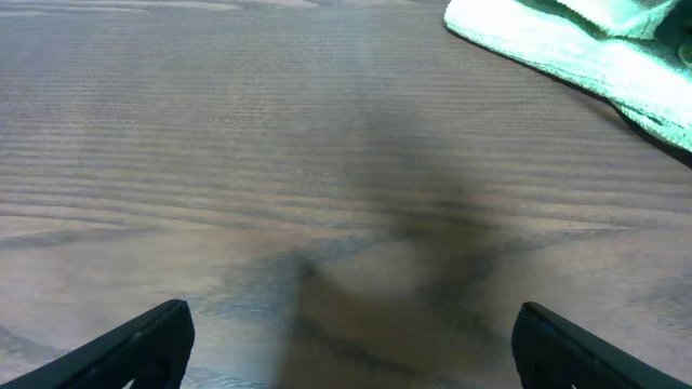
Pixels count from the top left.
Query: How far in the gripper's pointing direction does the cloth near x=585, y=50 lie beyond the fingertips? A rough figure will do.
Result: 17 cm.
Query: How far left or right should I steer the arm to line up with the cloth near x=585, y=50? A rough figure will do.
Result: Right 15 cm.
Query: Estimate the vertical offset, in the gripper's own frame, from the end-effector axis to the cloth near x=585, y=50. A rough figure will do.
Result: Up 6 cm.
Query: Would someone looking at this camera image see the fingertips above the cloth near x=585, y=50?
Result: No.
